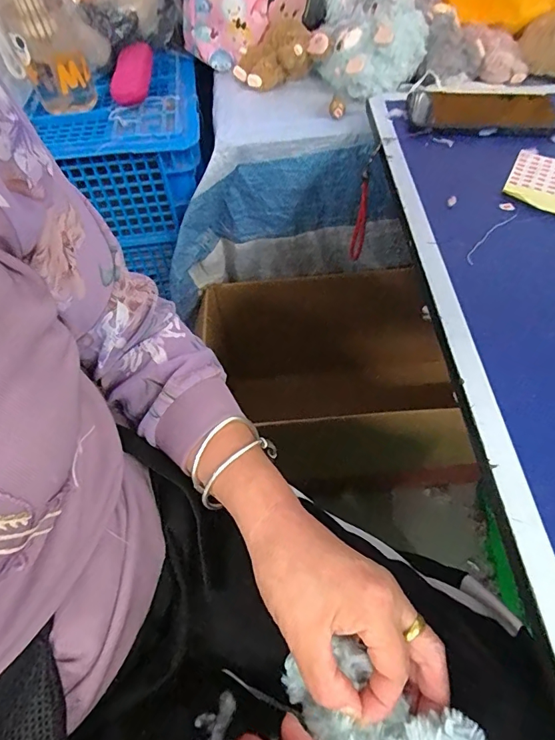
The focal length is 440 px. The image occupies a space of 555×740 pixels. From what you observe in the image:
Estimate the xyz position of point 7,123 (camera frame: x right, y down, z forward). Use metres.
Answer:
(-0.121, -0.111, 0.199)

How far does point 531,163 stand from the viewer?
468 millimetres

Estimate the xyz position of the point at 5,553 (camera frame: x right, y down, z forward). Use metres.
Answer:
(-0.135, 0.091, 0.220)

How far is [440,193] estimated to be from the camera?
437 millimetres

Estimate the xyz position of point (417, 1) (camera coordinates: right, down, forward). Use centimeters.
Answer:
(19.2, -50.5, 59.7)

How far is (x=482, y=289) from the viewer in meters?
0.397

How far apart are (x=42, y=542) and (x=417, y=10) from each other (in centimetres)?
73.5

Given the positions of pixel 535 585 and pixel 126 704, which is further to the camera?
pixel 126 704

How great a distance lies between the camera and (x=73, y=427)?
0.252 m

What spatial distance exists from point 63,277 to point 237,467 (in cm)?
16.5

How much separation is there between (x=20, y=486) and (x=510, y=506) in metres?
0.271

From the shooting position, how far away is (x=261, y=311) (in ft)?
2.943

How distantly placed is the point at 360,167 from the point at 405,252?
0.167 m

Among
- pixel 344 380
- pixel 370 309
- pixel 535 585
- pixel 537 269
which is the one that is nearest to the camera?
pixel 535 585

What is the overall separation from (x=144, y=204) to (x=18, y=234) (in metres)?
0.460

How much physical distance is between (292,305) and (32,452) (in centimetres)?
68.7

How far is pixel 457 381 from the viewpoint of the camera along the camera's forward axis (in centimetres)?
31.8

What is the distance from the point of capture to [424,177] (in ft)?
1.504

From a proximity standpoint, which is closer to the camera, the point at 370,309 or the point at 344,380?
the point at 370,309

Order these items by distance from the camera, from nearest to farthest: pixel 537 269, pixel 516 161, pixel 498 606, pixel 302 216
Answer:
pixel 498 606 → pixel 537 269 → pixel 516 161 → pixel 302 216

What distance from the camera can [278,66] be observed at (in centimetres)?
60.4

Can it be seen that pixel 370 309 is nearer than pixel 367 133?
No

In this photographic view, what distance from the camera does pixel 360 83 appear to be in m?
0.571
